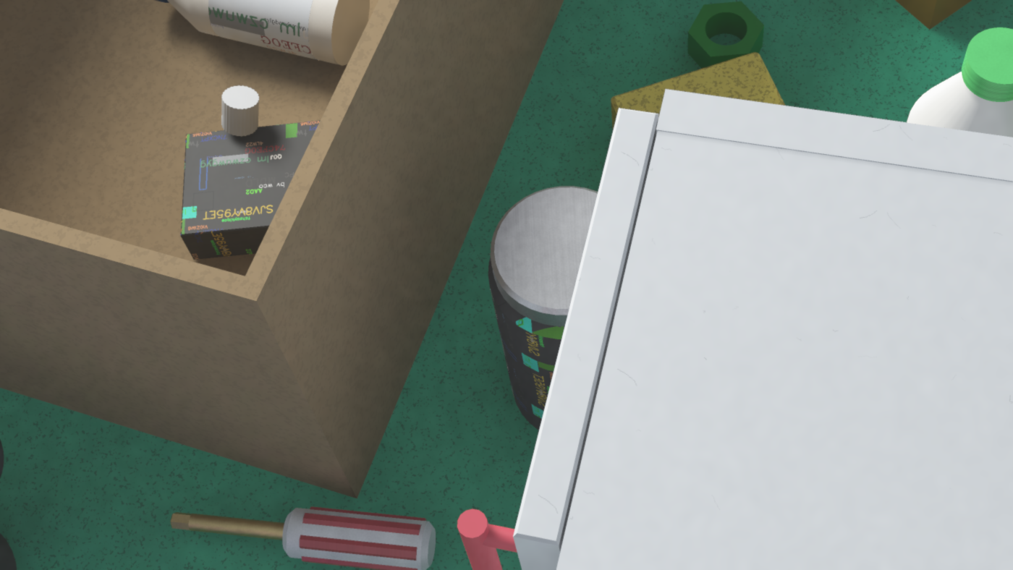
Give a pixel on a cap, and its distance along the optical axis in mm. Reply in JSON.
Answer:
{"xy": [239, 111], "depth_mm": 845}

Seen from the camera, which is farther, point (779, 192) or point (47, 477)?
point (47, 477)

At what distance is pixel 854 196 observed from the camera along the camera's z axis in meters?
0.493

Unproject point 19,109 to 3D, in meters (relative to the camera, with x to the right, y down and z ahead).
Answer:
(-0.299, -0.108, 0.923)

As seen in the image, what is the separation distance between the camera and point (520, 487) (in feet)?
2.554

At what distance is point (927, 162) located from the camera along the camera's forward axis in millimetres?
496

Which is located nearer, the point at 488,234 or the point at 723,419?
the point at 723,419

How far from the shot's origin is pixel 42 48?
37.19 inches

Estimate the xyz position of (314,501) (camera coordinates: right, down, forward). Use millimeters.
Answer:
(-100, 113, 785)

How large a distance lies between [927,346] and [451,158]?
1.216 ft

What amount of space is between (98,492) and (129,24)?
312 mm

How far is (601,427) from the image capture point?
463 mm

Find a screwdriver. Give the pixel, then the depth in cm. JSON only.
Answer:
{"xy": [333, 536], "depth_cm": 74.8}

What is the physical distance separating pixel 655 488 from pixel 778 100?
0.429 m

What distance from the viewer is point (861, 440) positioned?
0.453 m

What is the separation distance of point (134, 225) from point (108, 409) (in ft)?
0.415

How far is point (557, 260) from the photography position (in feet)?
2.207

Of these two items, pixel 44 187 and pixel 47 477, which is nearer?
pixel 47 477

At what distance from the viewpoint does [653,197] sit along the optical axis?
50.0 cm
